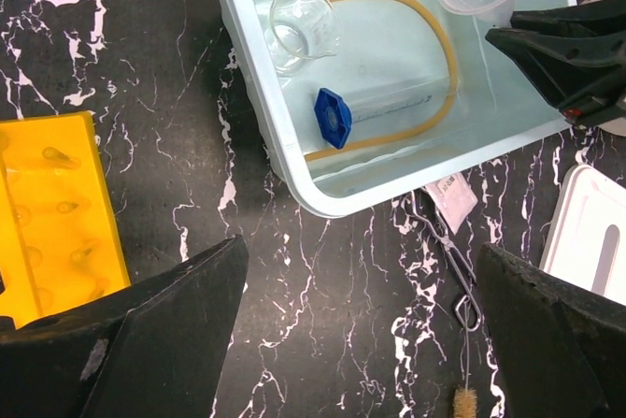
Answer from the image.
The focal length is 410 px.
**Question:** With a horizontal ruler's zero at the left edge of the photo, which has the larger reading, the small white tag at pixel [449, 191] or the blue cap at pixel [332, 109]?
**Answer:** the small white tag

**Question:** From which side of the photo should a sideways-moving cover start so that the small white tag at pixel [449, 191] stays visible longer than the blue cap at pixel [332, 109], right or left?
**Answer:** left

